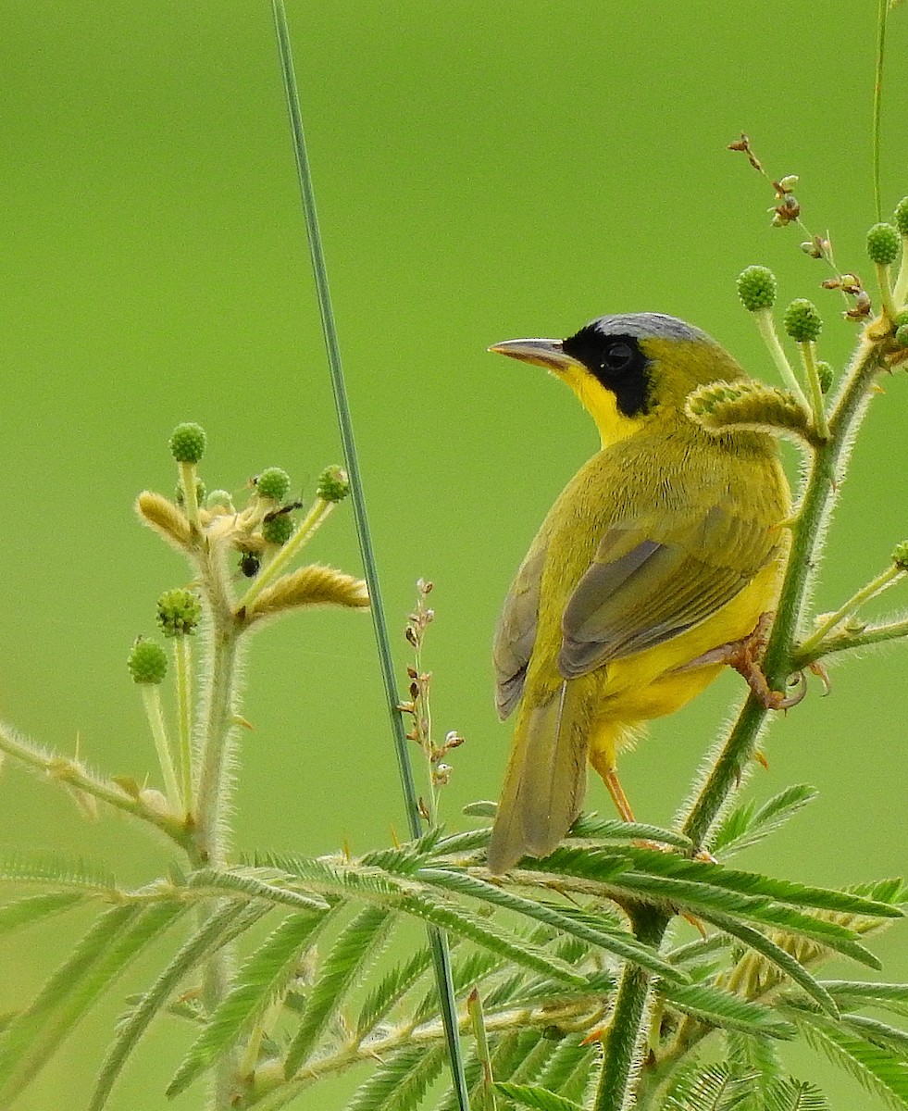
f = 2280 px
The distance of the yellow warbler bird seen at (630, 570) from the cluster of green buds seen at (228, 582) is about 14.0 centimeters.
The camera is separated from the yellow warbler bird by 47.7 centimeters.
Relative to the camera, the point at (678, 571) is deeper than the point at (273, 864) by 16.6 centimeters.
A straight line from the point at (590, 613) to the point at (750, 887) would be 14.7 centimeters long.
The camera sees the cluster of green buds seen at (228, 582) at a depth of 35.7 centimeters.
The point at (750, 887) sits 32.4 centimeters from the camera.
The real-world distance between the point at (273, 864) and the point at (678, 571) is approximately 18.6 centimeters.
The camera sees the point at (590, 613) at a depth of 46.6 centimeters.
